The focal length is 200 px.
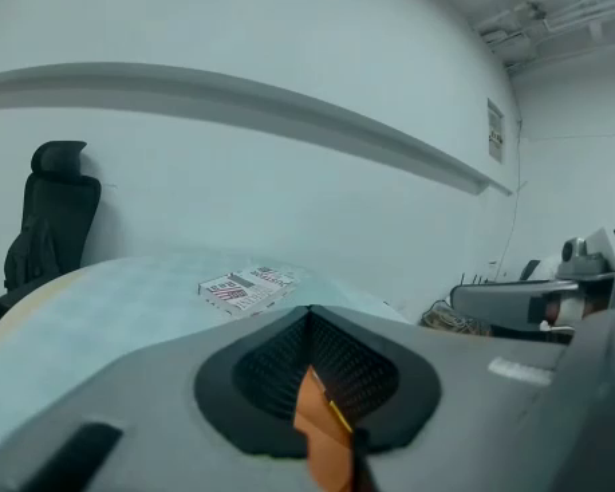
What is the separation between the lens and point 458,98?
104.4cm

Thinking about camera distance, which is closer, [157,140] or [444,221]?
[157,140]

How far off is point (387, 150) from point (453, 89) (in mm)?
778

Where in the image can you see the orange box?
[324,439]

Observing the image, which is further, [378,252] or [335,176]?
[378,252]

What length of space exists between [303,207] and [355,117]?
0.523 metres

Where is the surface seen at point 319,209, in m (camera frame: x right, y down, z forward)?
(0.063, -0.186, 1.031)

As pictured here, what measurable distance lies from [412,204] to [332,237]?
2.115 feet

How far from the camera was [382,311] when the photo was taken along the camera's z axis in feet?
1.984

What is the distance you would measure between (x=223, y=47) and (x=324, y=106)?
1.666ft

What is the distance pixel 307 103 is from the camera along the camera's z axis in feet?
2.536

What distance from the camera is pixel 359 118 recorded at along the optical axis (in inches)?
33.66

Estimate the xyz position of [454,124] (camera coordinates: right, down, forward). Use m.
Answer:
(1.047, -0.806, 1.071)

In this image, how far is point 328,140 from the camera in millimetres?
949

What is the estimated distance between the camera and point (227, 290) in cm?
51.5

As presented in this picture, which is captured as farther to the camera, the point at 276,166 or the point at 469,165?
the point at 469,165

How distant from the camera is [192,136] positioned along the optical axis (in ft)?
2.350

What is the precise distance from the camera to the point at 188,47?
47.3 cm
